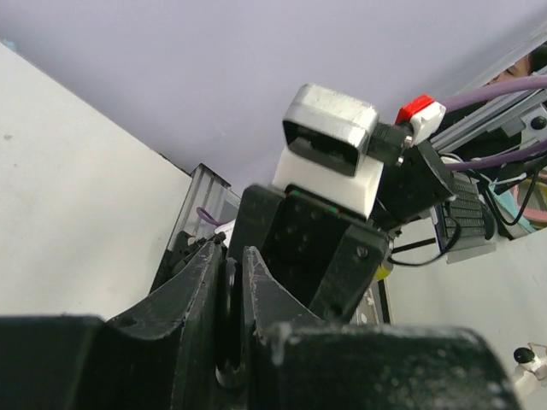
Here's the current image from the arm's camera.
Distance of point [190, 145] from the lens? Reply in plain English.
Close to 837 mm.

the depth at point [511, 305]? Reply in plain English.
Roughly 2209 mm.

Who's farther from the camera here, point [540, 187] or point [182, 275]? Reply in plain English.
point [540, 187]

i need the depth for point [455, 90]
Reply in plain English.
It's 758 mm away.

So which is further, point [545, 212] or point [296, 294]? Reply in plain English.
That would be point [545, 212].

